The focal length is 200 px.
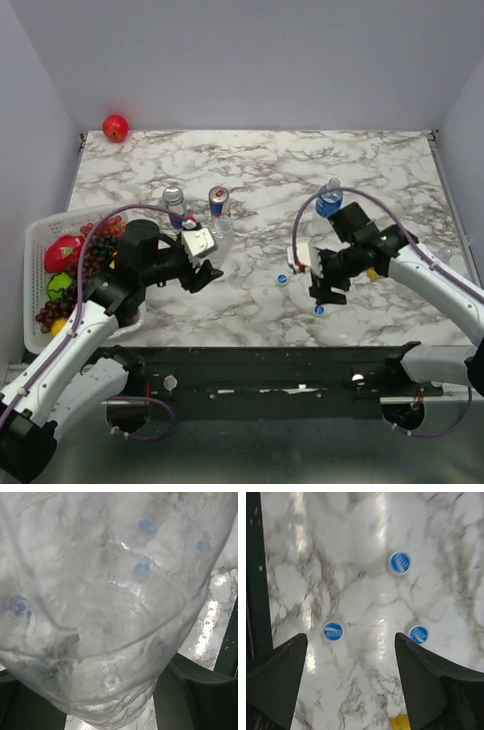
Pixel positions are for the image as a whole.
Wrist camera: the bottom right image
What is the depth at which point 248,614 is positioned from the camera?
0.856ft

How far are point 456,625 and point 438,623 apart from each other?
0.080ft

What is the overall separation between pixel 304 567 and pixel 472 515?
8.71 inches

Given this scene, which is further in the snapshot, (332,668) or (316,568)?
(332,668)

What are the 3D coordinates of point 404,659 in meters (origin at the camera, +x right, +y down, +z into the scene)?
(0.024, 0.030, 0.122)

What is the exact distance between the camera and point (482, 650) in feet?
0.933

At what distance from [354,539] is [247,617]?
18.0 cm

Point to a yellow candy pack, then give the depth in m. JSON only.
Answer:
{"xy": [401, 722], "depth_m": 0.287}

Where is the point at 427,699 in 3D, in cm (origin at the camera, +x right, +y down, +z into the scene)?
(2.7, 3.8, 8.4)

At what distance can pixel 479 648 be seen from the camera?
0.283m

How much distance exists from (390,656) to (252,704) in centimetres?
22.2

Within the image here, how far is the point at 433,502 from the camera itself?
241 mm

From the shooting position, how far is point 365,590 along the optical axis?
25.7 centimetres

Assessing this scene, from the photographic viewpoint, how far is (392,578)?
0.256 m

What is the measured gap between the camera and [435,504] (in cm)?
24.1

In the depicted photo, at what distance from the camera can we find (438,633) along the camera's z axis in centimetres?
27.5

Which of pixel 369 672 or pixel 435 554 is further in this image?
pixel 369 672
